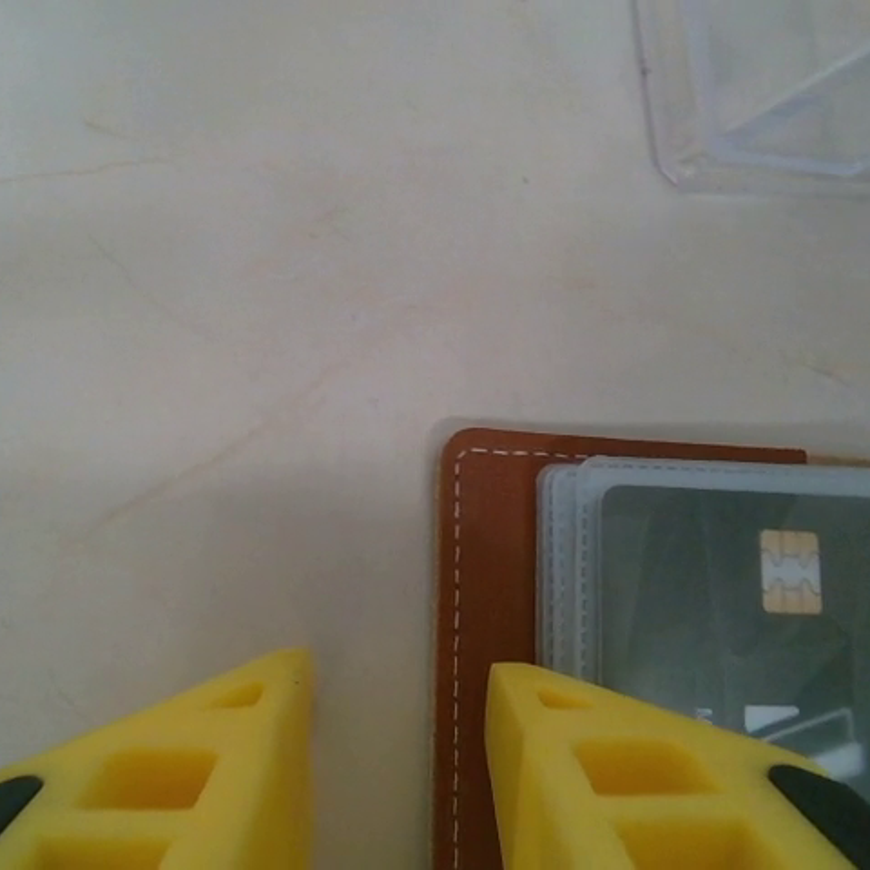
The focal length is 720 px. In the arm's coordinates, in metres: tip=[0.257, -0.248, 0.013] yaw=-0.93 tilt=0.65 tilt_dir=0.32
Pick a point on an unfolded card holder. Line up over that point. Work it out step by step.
Unfolded card holder: at (473, 597)
Where the gripper would land: (400, 694)
Offset right in the image ≈ 0.010 m
Offset up in the image ≈ 0.014 m
Image right, in the arm's axes = (cos(yaw), sin(yaw)) = (cos(-0.93), sin(-0.93)) = (0.598, -0.802)
Image up, in the arm's axes = (-sin(yaw), cos(yaw)) = (0.802, 0.598)
Move = offset right × image right + offset up × image up = 0.010 × (0.598, -0.802) + 0.014 × (0.802, 0.598) = (0.017, 0.000) m
New position = tip + move = (0.257, -0.248) + (0.017, 0.000) = (0.274, -0.248) m
Distance to move = √(0.017² + 0.000²) = 0.017 m
Already lined up (within 0.02 m)? 0.017 < 0.02, so yes
